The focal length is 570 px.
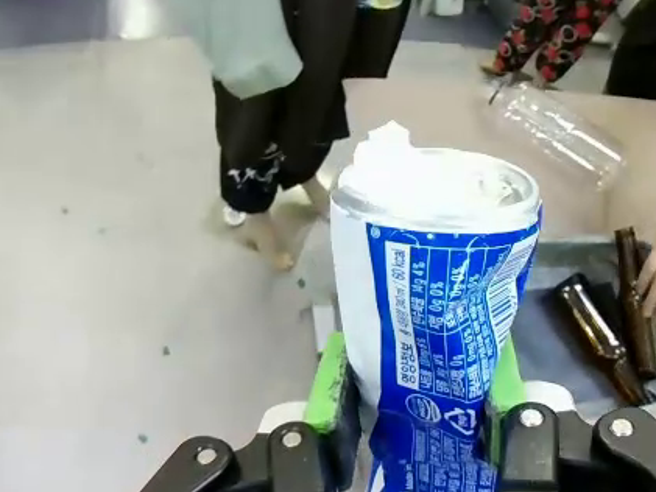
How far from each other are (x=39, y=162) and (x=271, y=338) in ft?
3.061

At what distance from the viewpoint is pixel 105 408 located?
4.404 feet

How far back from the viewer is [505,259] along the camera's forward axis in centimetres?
10.2

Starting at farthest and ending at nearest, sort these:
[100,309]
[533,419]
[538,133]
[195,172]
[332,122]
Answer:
[195,172], [100,309], [332,122], [538,133], [533,419]

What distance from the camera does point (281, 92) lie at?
2.973 ft

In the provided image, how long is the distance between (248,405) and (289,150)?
2.308ft

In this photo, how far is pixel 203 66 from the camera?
193.0cm

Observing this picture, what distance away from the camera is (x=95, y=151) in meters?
1.694

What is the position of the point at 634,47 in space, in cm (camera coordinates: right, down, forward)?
(66.0, -42.9, 104.6)

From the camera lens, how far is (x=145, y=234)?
1.592 meters

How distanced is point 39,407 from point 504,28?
2416 millimetres

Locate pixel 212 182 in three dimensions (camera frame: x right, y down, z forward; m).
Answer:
(-0.356, -0.190, 1.709)

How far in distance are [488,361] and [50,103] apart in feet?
6.524

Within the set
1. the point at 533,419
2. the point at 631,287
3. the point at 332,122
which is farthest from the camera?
the point at 332,122

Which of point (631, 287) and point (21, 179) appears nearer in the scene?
point (631, 287)

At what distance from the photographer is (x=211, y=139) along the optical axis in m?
1.784

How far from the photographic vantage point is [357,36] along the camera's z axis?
2.920 feet

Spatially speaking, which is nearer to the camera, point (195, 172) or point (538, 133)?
point (538, 133)

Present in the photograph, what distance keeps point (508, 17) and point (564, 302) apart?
220.7 centimetres

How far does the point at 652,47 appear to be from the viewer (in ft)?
3.290

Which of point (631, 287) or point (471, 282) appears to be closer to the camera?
point (471, 282)

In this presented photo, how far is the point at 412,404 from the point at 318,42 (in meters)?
0.767

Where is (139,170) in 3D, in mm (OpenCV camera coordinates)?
(-589, -227, 1687)
